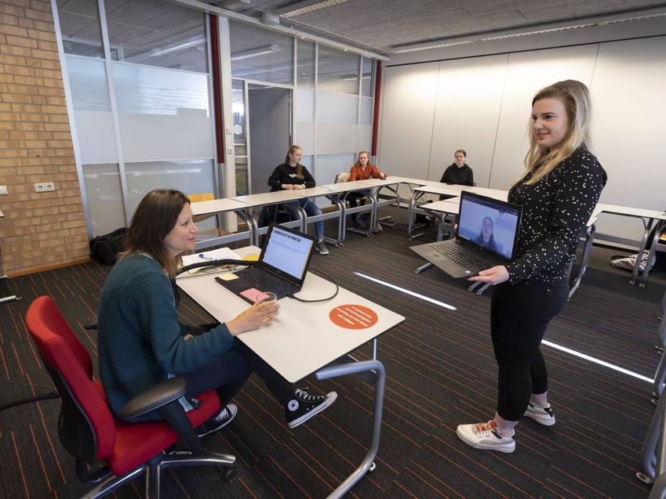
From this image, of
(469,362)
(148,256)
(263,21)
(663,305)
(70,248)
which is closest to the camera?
(148,256)

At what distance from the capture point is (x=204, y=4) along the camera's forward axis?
4299 millimetres

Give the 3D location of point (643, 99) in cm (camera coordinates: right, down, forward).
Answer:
(413, -200, 494)

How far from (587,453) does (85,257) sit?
4649mm

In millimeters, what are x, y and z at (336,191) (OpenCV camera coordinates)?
(38, -740, 4700)

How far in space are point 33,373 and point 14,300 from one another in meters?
1.30

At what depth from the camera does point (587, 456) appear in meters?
1.79

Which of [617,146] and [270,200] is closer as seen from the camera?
[270,200]

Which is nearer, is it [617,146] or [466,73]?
[617,146]

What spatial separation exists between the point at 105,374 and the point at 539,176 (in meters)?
1.63

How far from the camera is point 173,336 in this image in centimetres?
115

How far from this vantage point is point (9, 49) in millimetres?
3216

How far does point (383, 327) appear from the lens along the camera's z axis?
1.42 meters

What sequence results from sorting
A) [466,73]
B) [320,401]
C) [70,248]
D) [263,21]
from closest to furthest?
[320,401], [70,248], [263,21], [466,73]

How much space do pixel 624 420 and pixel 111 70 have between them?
522cm

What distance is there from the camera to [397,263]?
14.3 ft

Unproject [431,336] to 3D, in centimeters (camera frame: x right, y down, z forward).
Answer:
(74, 66, 279)

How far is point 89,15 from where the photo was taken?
3.72 metres

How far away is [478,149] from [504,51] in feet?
5.04

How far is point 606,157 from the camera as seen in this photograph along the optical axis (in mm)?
5330

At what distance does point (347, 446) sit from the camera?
70.7 inches

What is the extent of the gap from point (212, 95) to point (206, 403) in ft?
14.9

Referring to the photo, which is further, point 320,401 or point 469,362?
point 469,362
